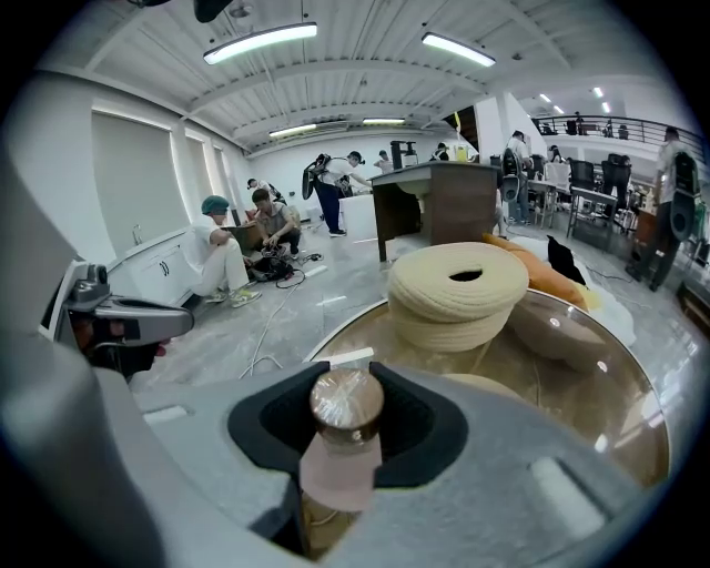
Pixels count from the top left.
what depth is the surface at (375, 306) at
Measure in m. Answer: 0.315 metres
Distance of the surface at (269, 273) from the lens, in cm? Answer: 159.1 centimetres
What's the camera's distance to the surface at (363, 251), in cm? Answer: 190.1 centimetres
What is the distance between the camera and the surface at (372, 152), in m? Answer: 4.297 metres
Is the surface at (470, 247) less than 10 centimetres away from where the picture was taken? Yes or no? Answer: no
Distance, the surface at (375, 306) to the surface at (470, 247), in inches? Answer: 7.9 inches
